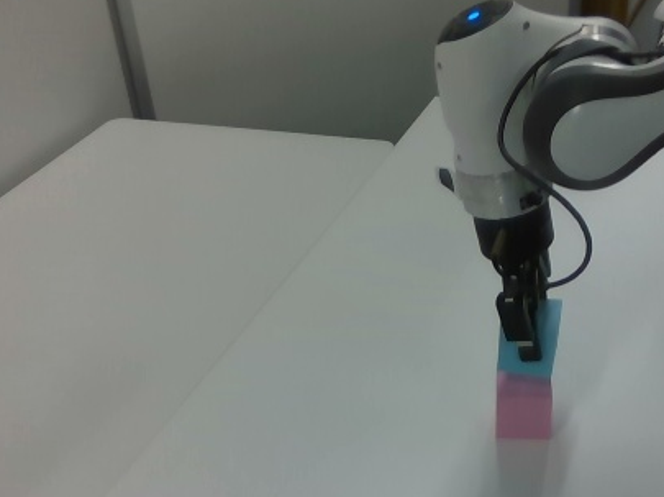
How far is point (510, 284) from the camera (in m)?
0.98
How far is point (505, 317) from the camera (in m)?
0.98
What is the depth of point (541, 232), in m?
0.96
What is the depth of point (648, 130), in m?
0.78
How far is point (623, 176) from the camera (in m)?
0.82
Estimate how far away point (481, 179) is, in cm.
91.7
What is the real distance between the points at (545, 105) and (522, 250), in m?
0.20
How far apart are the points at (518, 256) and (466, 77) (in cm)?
18.9
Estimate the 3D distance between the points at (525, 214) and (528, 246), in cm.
3.2
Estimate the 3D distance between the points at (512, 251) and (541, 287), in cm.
10.9
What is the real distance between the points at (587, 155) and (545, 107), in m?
0.05
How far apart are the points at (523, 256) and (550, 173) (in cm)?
15.2
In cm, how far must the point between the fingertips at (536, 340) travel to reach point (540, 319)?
3.0
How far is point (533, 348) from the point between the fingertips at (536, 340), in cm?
4.6
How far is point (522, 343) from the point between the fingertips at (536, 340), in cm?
5.0
